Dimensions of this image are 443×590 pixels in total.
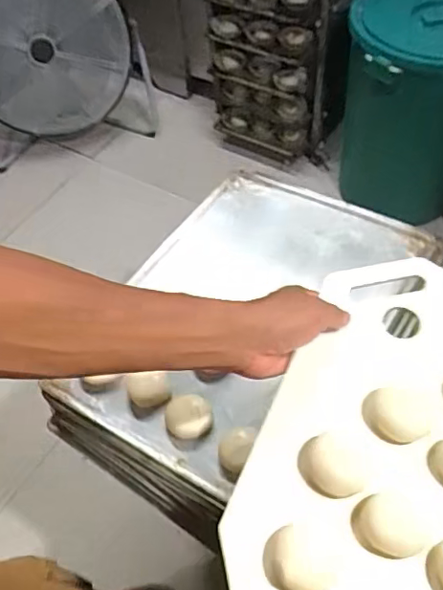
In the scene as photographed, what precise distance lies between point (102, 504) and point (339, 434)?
86.7 centimetres

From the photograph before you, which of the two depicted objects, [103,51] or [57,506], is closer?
[57,506]

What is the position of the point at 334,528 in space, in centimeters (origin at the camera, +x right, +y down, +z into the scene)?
(8.2, 17.0, 38.6)

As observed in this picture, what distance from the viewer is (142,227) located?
211.1 centimetres

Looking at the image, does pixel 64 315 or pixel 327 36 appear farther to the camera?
pixel 327 36

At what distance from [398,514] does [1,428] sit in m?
1.00

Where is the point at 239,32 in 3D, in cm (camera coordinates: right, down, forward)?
(5.6, -77.9, 171.7)

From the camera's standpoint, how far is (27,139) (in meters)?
1.94

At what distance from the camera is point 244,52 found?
1733 mm

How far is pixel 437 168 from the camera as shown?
1.59m

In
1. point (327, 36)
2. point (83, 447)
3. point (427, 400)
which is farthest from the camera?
point (327, 36)

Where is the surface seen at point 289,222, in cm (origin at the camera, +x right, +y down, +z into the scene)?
(9.9, -10.4, 80.7)

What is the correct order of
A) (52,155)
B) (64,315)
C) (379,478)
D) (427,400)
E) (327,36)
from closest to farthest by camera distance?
(64,315) → (379,478) → (427,400) → (327,36) → (52,155)

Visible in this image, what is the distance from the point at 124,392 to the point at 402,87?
3.848 feet

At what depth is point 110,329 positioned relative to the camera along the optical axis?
1.210 ft

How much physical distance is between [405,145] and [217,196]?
95.2cm

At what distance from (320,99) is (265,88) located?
17.2cm

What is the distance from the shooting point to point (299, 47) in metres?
1.64

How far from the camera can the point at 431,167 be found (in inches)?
62.67

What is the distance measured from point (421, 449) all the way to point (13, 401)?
983mm

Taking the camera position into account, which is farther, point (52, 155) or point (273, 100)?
point (52, 155)

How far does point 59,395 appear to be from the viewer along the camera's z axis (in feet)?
2.13

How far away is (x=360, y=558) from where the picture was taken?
0.37 metres
